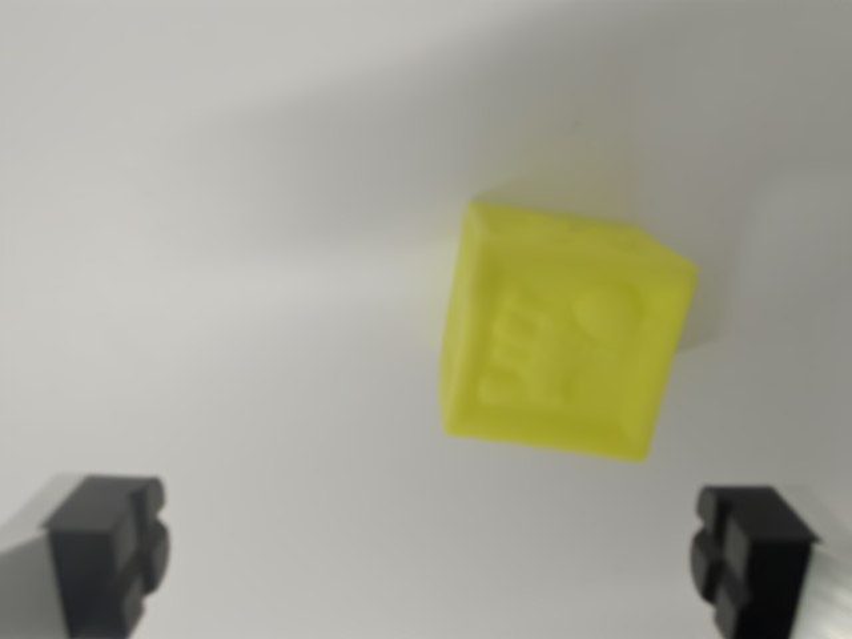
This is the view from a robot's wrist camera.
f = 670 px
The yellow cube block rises 5.5 centimeters from the tabletop.
